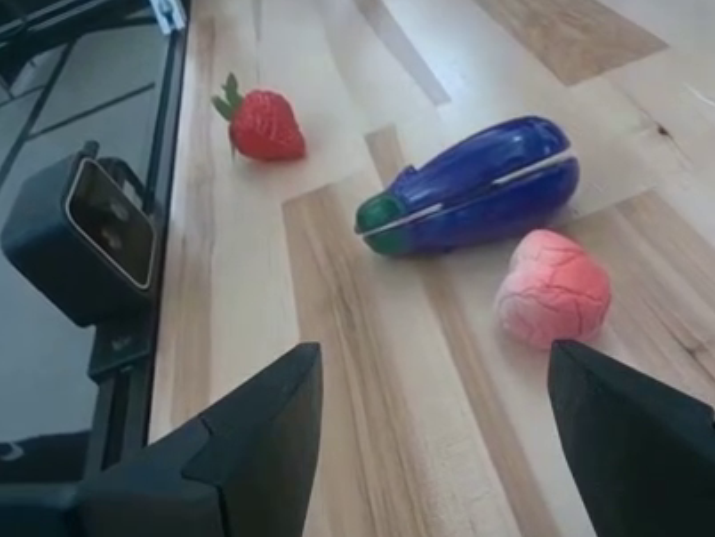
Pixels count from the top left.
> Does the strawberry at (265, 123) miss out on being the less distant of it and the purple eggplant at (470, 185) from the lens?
yes
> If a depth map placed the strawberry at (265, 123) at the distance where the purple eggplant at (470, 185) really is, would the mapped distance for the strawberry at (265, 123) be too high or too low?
too low
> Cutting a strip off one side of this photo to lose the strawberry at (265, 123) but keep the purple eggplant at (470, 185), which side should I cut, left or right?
left
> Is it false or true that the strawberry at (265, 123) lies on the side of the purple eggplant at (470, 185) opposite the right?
true
